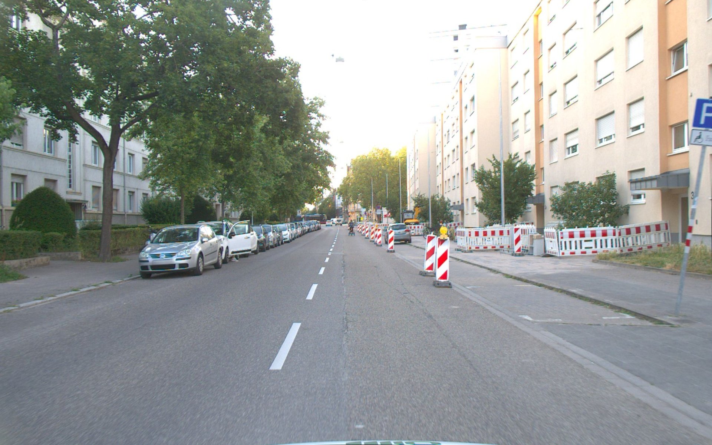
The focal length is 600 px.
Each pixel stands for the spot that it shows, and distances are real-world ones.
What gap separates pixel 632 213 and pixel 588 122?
6.84 meters

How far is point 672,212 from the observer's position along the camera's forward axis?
74.9 ft

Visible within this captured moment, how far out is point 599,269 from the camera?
17.6 meters

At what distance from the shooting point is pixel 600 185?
2644 cm

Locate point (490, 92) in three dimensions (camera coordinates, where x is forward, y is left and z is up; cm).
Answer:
(4961, -1067, 995)

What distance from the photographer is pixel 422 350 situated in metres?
7.41

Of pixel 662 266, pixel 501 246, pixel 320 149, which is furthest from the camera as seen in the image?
pixel 320 149

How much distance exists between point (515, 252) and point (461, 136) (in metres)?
35.8

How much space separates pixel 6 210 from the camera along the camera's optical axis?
31.0 meters

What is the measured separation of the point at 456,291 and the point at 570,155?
76.3 feet

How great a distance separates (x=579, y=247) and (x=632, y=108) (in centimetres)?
619

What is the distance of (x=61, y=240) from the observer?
25383 millimetres

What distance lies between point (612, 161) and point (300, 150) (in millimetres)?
52344

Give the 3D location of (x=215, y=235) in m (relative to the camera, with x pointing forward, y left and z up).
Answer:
(20.24, 4.95, -0.53)

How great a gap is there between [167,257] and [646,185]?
16.7 metres

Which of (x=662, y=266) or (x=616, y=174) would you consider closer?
(x=662, y=266)

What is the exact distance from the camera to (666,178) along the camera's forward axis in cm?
2077

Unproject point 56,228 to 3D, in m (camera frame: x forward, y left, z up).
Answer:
(25.38, 12.95, -0.40)

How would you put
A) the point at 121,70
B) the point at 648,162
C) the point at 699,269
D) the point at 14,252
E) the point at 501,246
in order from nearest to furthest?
the point at 699,269, the point at 121,70, the point at 14,252, the point at 648,162, the point at 501,246

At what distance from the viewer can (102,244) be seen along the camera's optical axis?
85.8ft

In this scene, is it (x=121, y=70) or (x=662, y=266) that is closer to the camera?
(x=662, y=266)

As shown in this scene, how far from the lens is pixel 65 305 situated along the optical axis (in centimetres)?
1175
